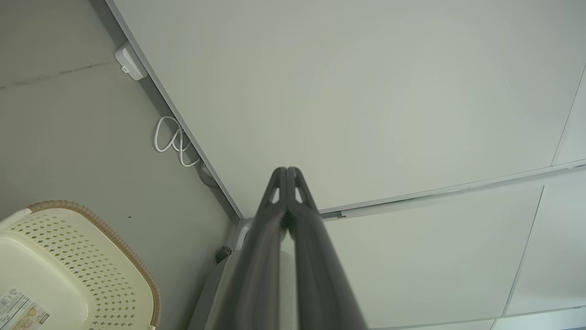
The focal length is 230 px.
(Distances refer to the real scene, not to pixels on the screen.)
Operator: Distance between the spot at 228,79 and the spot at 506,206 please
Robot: 1.090 m
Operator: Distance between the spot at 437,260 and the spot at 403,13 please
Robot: 1.033 m
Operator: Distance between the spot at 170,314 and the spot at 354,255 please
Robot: 0.770 m
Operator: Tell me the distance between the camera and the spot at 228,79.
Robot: 0.648 m
